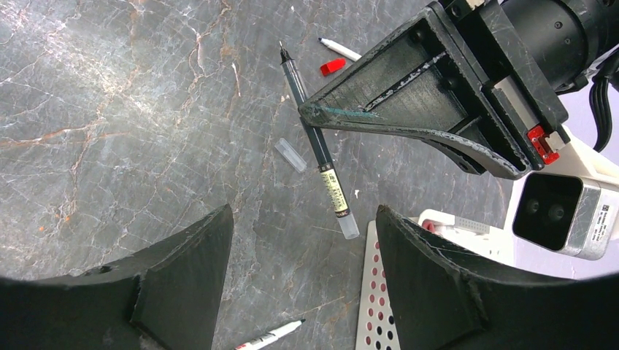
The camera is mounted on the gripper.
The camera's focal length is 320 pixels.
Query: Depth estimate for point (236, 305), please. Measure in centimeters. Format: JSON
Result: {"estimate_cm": 29.0}
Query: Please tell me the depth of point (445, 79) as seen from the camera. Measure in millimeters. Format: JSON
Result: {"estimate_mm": 167}
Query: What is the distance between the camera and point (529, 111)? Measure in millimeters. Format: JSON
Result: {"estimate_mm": 153}
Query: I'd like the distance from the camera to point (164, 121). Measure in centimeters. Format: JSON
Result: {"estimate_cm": 26.9}
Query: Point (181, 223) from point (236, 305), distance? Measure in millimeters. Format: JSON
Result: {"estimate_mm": 93}
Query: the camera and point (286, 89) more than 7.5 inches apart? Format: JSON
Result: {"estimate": true}
